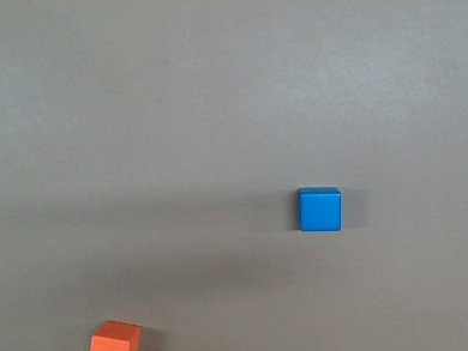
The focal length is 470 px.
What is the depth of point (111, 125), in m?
0.599
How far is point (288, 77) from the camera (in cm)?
59.0
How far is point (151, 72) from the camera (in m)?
0.589
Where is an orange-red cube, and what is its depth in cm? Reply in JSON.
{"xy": [114, 344], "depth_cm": 59.7}
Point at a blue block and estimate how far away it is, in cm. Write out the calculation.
Location: (319, 201)
Opposite edges: (320, 188), (320, 230)
Size in the image = 230 - 188 = 42 px
True size ~ 5.2 cm
Distance from the camera = focal length * true size / size in the image = 470 * 5.2 / 42 = 58.2 cm
